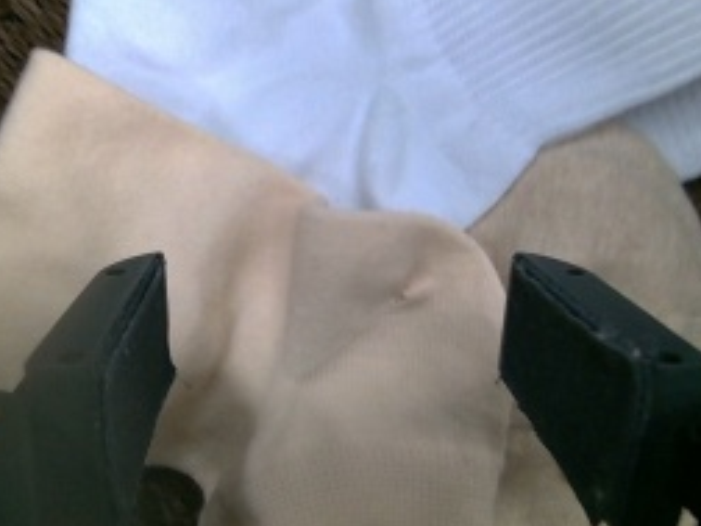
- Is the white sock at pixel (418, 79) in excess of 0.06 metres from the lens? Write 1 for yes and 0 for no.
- 1
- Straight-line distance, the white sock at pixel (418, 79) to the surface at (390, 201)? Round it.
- Around 0.03 metres
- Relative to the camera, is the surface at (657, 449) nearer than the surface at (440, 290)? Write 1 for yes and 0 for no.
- 1
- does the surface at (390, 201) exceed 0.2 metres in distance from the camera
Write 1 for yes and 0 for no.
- 0
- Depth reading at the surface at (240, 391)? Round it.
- Around 0.14 metres
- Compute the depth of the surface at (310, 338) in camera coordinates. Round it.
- Around 0.14 metres
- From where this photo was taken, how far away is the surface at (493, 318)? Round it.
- Around 0.14 metres
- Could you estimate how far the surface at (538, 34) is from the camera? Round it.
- Around 0.15 metres
